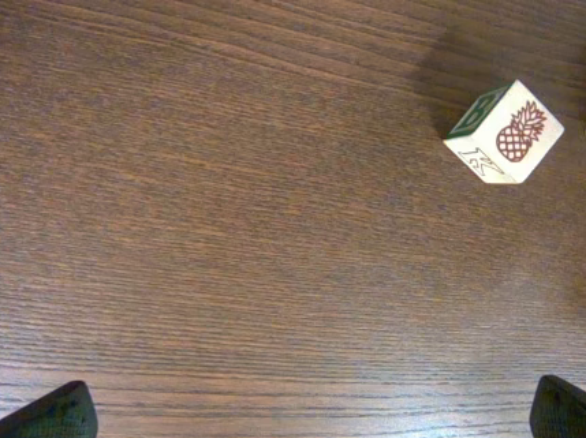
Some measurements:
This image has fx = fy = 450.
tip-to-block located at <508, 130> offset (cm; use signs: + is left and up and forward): [-8, 4, 11]
